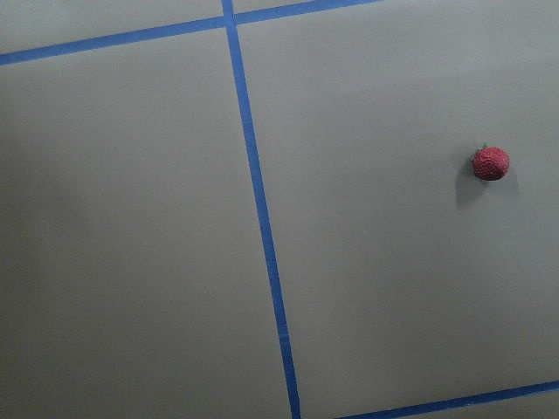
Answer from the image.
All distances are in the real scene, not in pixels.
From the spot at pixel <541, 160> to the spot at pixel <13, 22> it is 50.4 cm.
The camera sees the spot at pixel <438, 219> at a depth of 38.3 cm.
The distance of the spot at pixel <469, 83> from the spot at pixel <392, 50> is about 7.8 cm.
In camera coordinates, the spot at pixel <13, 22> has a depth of 36.7 cm.
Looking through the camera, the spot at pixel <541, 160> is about 38.1 cm away.
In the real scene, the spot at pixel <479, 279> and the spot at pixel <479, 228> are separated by 4.9 cm, point to point.
